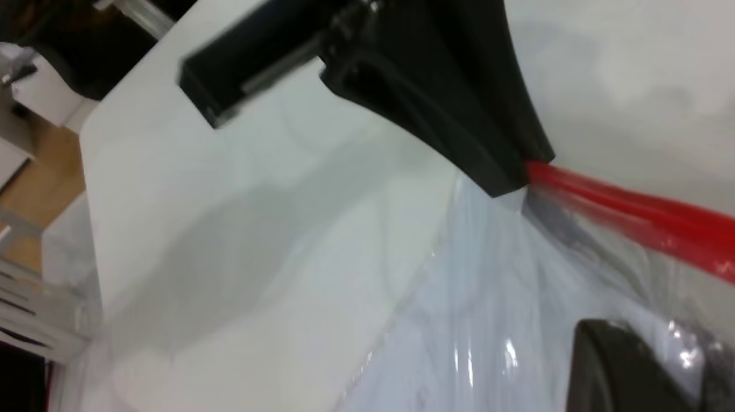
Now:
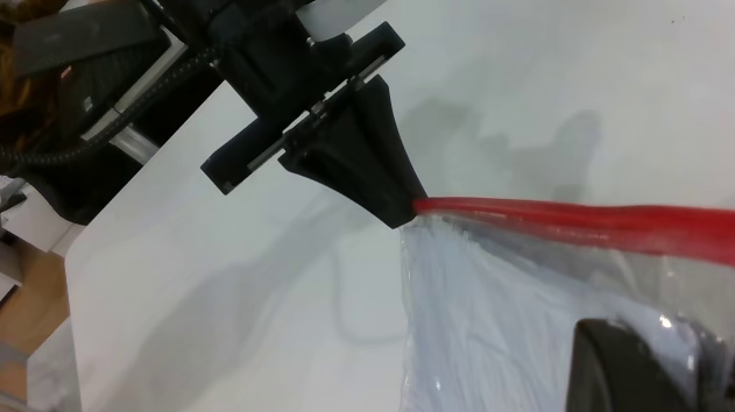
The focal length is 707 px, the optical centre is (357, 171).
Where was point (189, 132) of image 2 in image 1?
[210, 4]
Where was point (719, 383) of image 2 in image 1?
on the gripper
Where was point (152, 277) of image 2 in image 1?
[172, 159]
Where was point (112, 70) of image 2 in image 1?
out of view
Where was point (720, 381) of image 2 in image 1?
on the gripper
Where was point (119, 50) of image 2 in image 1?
out of view
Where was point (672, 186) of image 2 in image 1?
out of view
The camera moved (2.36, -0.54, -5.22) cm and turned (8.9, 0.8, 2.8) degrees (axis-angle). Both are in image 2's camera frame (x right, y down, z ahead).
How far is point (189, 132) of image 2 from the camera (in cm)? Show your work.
Same point in image 1: (210, 4)
Lens distortion: small
Corrected for the turn = (210, 4) rotated by (-8.9, -0.8, -2.8) degrees = (198, 124)
Disparity in x = 198 − 189 = 9 px, too small to triangulate
Estimated depth ≈ 82.0 cm
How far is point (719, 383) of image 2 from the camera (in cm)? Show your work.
Same point in image 1: it moves with the camera, so can't triangulate
Estimated depth ≈ 9.9 cm
